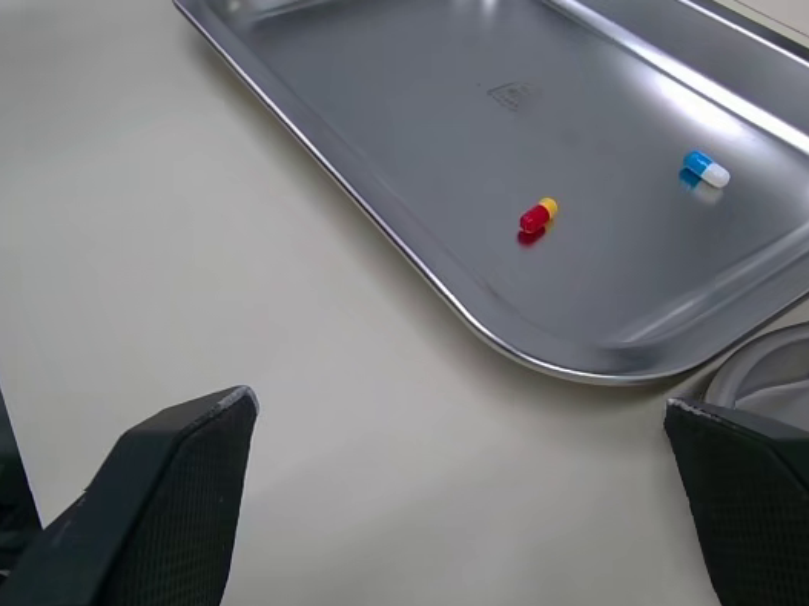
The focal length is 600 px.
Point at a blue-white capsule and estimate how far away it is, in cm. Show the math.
Location: (697, 161)
Edges: (686, 156), (727, 183)
Apparent size = sqrt((727 - 686)^2 + (183 - 156)^2) = 49 px
Real size ≈ 1.9 cm
Depth = focal length * real size / apparent size = 600 * 1.9 / 49 = 23.3 cm
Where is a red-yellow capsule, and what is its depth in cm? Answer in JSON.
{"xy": [541, 215], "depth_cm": 21.4}
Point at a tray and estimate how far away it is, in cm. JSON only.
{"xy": [452, 114], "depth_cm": 26.0}
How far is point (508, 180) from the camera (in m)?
0.23
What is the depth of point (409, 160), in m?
0.24
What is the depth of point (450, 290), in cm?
16.9
